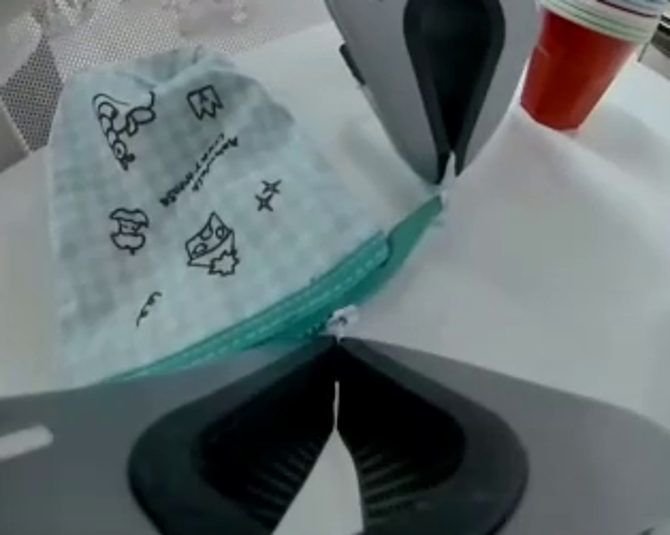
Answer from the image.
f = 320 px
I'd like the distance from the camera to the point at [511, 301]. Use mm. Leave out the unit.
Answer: 126
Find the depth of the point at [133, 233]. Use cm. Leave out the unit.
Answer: 13.9
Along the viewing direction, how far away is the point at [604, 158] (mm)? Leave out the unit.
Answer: 156
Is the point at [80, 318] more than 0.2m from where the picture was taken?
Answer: No.
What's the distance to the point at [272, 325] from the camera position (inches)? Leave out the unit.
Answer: 4.7
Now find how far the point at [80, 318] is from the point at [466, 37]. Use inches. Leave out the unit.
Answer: 8.4
